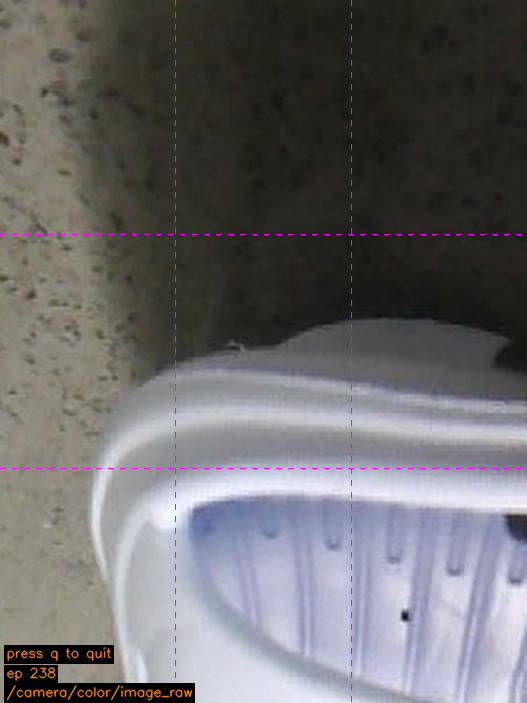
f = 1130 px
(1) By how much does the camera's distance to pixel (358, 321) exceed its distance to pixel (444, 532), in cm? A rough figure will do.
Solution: 4 cm
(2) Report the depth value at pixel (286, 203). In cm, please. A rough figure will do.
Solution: 20 cm
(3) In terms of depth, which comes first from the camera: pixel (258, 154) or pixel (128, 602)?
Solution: Pixel (128, 602)
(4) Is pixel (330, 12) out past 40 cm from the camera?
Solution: Nope
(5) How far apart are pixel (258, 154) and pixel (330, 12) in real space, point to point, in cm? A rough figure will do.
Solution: 3 cm
